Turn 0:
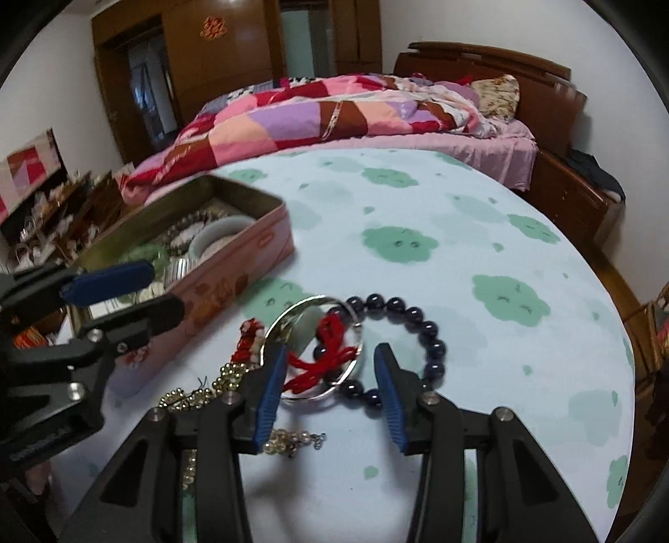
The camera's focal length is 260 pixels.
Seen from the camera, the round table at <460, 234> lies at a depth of 8.3 inches.
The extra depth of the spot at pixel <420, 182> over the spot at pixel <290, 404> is 5.5 inches.
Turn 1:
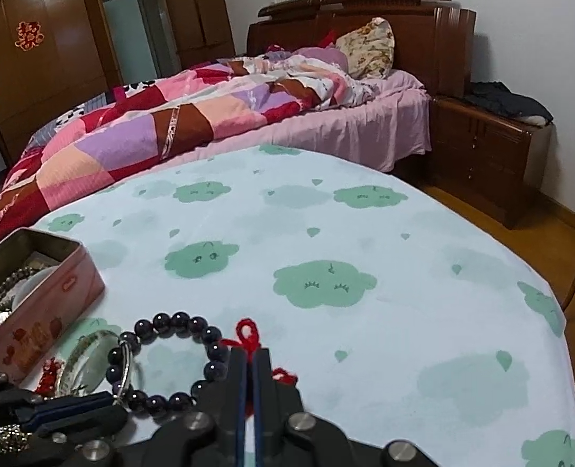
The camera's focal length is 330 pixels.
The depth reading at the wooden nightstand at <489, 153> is 45.8 inches.
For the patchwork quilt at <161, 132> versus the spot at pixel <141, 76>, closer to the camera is the patchwork quilt at <161, 132>.
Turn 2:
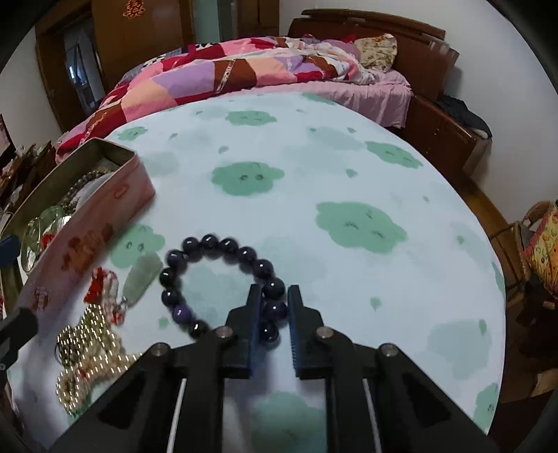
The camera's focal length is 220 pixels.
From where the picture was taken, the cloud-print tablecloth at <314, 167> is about 7.4 inches away.
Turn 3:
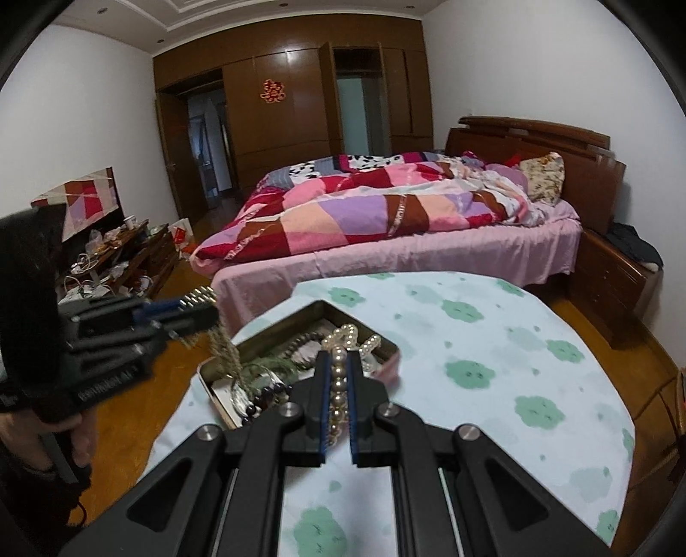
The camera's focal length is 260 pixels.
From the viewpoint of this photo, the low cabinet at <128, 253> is 59.9 inches away.
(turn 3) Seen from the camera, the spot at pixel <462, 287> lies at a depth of 16.4 inches.
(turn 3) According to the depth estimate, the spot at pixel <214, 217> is 136.2 inches from the camera.
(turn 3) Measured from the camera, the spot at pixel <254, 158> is 112.2 inches away.
